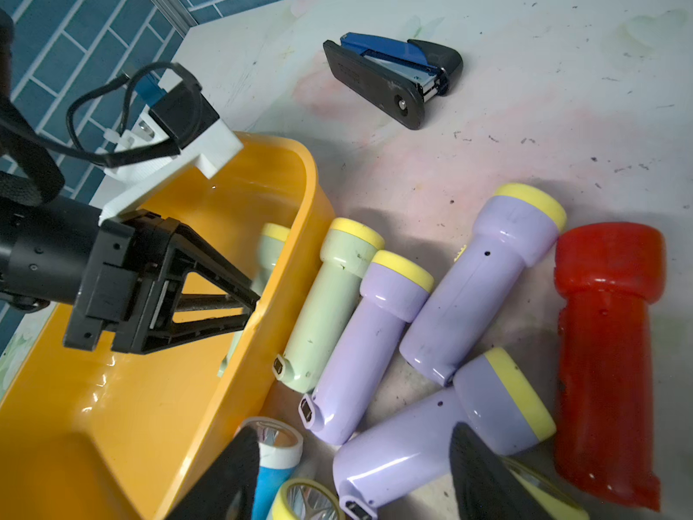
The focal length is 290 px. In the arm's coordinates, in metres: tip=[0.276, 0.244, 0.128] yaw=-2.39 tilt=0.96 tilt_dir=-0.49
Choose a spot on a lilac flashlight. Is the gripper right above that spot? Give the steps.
Lilac flashlight: at (421, 441)
Going straight down, the gripper lands at: (410, 426)
Error right in the image ≈ 0.005 m
Error up in the image ≈ -0.006 m
Image right, in the arm's axes = (cos(yaw), sin(yaw)) = (cos(-2.39), sin(-2.39)) = (-0.731, -0.683)
Image up, in the arm's axes = (-sin(yaw), cos(yaw)) = (0.683, -0.731)
Move = error right * image right + error up * image up = 0.005 * (-0.731, -0.683) + (-0.006) * (0.683, -0.731) = (-0.008, 0.001) m
Target = tip + move = (0.276, 0.244) + (-0.008, 0.001) = (0.268, 0.245) m
Distance to move = sqrt((-0.008)^2 + 0.001^2) = 0.008 m
Lined up (within 0.02 m)? 0.008 < 0.02, so yes
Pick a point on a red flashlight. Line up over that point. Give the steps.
Red flashlight: at (605, 360)
Going straight down, the gripper lands at: (410, 426)
Error right in the image ≈ 0.097 m
Error up in the image ≈ 0.029 m
Image right, in the arm's axes = (cos(yaw), sin(yaw)) = (cos(-2.39), sin(-2.39)) = (-0.731, -0.683)
Image up, in the arm's axes = (-sin(yaw), cos(yaw)) = (0.683, -0.731)
Move = error right * image right + error up * image up = 0.097 * (-0.731, -0.683) + 0.029 * (0.683, -0.731) = (-0.051, -0.087) m
Target = tip + move = (0.276, 0.244) + (-0.051, -0.087) = (0.225, 0.157) m
Distance to move = sqrt((-0.051)^2 + (-0.087)^2) = 0.101 m
Lined up before the move (within 0.02 m)? 0.101 >= 0.02, so no
